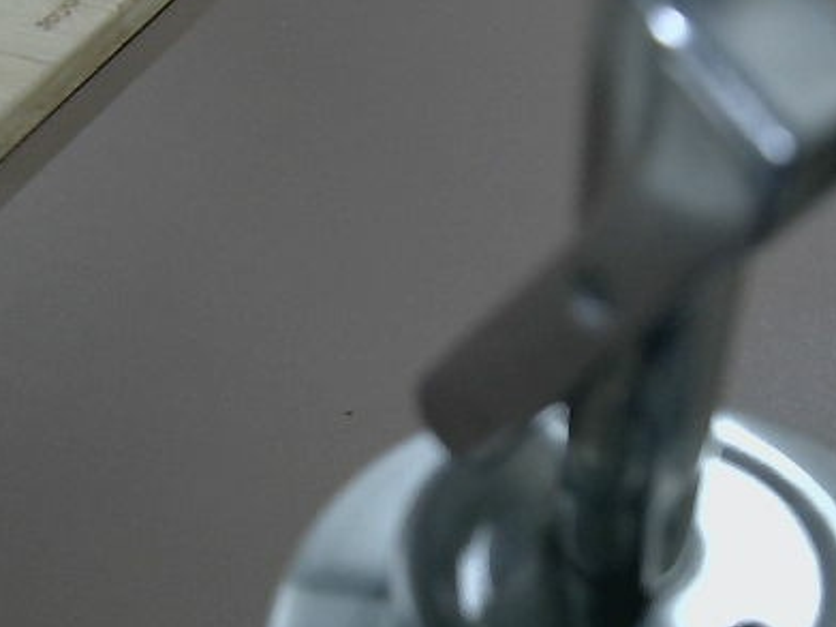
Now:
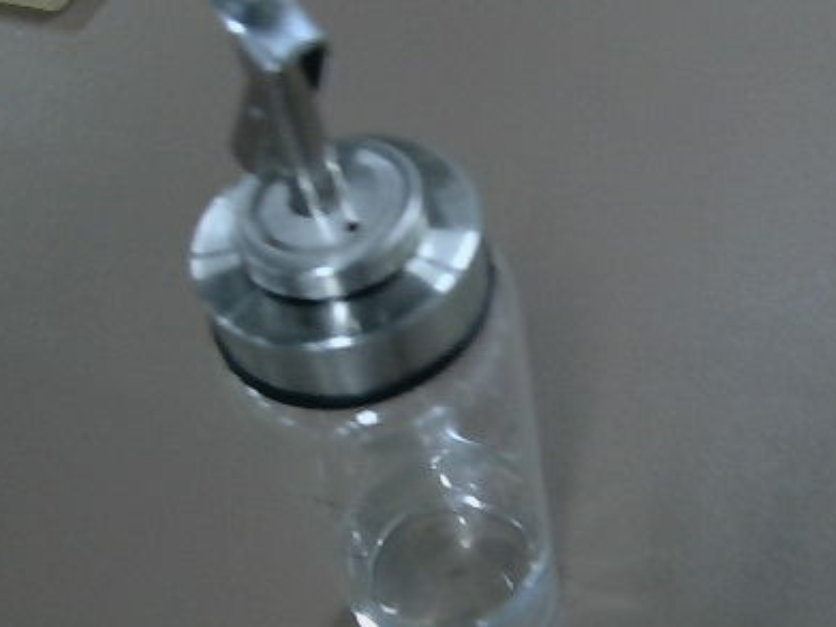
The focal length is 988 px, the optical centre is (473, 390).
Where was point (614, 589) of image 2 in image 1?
out of view
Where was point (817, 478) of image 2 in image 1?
out of view
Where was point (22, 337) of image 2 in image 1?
out of view
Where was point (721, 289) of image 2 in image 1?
out of view
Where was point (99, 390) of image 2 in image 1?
out of view
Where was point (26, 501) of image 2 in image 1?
out of view
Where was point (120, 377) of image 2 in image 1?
out of view
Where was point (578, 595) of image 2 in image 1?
out of view
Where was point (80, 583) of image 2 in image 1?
out of view
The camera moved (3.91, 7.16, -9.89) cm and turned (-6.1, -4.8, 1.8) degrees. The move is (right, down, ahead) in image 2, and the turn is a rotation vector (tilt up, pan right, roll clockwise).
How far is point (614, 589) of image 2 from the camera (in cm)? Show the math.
Match in image 1: out of view, so can't triangulate
Estimated depth ≈ 29.8 cm
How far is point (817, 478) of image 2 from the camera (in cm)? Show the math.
Match in image 1: out of view, so can't triangulate
Estimated depth ≈ 30.9 cm
